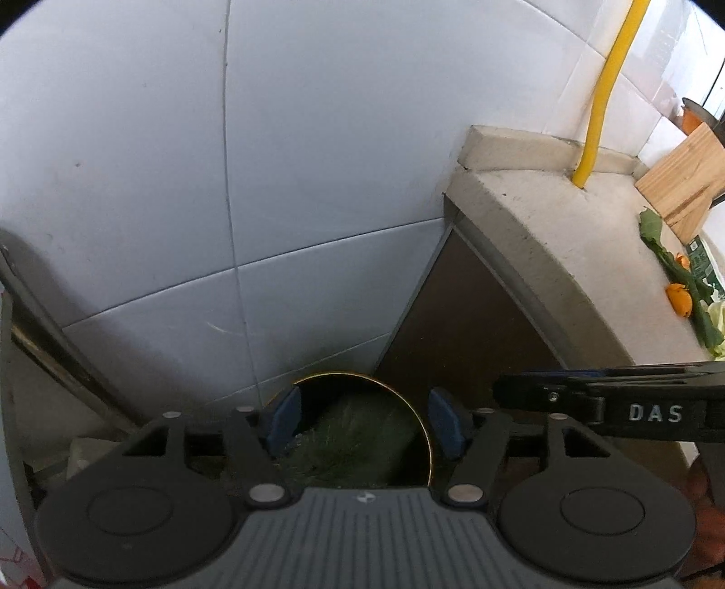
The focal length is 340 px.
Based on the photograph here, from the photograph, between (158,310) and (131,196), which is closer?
(131,196)

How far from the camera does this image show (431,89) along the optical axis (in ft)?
0.681

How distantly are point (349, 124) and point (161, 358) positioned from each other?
0.277 metres

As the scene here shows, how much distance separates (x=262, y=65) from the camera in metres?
0.143

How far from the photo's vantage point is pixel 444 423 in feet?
0.375

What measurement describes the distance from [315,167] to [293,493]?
21.6 cm

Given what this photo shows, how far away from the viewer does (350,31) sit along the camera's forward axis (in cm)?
14.6

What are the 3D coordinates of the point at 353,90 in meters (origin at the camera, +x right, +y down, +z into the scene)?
(-0.007, -0.144, 0.183)

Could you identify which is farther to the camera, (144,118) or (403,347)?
(403,347)

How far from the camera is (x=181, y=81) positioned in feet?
0.413

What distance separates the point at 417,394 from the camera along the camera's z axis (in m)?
0.543

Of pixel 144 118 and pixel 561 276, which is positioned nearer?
pixel 144 118

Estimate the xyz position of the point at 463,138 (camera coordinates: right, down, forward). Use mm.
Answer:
(89, -158, 265)

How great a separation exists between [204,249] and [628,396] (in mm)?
268

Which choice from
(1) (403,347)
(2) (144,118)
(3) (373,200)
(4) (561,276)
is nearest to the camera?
(2) (144,118)

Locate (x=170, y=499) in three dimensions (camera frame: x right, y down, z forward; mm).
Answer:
(-39, 37, 52)

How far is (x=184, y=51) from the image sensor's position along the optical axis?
0.113 meters

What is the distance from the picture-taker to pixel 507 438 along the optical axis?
0.276 feet

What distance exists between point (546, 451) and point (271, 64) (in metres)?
0.212

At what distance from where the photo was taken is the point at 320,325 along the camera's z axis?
16.08 inches

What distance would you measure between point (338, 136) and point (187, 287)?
16.6cm

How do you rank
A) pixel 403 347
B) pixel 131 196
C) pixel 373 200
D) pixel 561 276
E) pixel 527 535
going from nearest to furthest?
1. pixel 527 535
2. pixel 131 196
3. pixel 561 276
4. pixel 373 200
5. pixel 403 347

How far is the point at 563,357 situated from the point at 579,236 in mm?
115
